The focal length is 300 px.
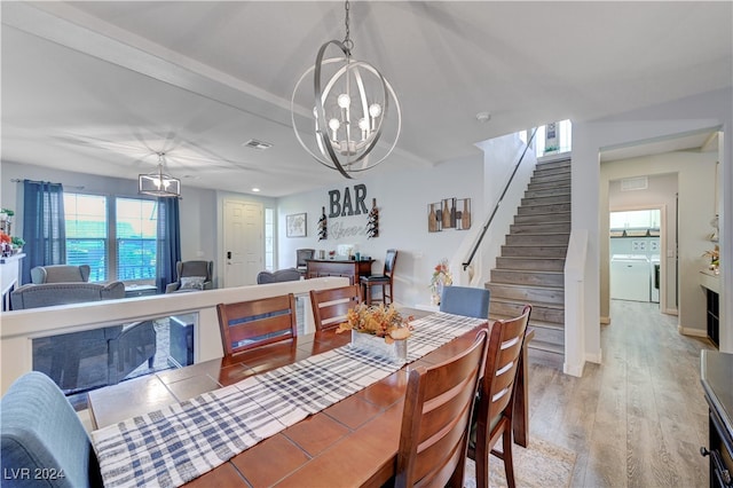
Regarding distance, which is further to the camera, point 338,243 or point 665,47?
point 338,243

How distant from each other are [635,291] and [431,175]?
219 inches

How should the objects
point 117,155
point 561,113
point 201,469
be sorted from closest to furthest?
point 201,469, point 561,113, point 117,155

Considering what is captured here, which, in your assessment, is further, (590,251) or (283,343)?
(590,251)

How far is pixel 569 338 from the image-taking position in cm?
292

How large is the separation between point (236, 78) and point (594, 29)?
2.43 m

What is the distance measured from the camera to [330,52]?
207cm

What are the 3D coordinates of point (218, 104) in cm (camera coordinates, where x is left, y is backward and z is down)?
(136, -277, -127)

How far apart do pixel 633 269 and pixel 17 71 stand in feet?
31.7

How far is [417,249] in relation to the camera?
506cm

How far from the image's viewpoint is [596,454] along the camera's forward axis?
1850 millimetres

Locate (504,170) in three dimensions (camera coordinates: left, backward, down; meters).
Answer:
(-2.17, -4.77, -1.16)

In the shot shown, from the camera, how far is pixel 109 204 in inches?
218

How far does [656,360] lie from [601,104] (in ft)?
8.89

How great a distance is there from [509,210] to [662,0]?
11.1 ft

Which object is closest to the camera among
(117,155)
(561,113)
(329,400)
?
(329,400)

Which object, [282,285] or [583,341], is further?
[583,341]

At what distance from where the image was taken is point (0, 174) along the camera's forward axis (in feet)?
14.8

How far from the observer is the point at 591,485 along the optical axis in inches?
64.2

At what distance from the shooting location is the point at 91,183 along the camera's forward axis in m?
5.32

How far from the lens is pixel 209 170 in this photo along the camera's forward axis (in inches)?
203

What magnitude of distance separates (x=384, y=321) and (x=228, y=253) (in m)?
6.53

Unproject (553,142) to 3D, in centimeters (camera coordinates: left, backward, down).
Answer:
(-395, -638, -214)
